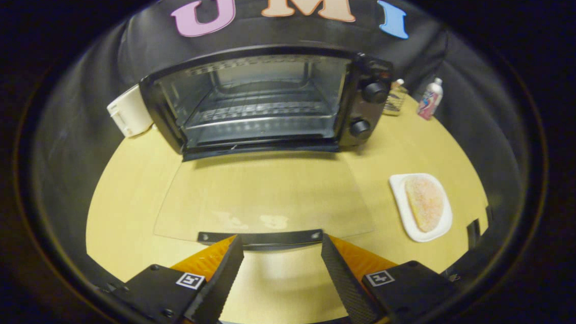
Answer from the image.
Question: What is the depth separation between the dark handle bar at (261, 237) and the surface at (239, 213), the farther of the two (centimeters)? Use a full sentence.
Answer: Relative to the dark handle bar at (261, 237), the surface at (239, 213) is further back by 3.0 centimetres.

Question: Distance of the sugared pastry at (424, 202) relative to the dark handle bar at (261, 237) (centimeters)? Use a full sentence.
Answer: The distance from the dark handle bar at (261, 237) to the sugared pastry at (424, 202) is 26.9 centimetres.

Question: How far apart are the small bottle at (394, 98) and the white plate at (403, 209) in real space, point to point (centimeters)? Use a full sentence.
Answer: In the real scene, the small bottle at (394, 98) and the white plate at (403, 209) are separated by 36.4 centimetres, point to point.

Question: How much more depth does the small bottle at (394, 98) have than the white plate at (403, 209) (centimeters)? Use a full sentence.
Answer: Behind the white plate at (403, 209), at a greater camera distance, sits the small bottle at (394, 98), by 16.9 centimetres.

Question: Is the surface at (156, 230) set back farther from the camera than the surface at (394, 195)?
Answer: No

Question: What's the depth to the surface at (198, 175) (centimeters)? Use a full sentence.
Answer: From where the picture was taken, the surface at (198, 175) is about 25.9 centimetres away.

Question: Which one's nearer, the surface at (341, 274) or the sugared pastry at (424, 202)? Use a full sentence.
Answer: Of the surface at (341, 274) and the sugared pastry at (424, 202), nearest the camera position is the surface at (341, 274).

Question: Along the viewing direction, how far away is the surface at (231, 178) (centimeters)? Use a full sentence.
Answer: Seen from the camera, the surface at (231, 178) lies at a depth of 25.6 centimetres.

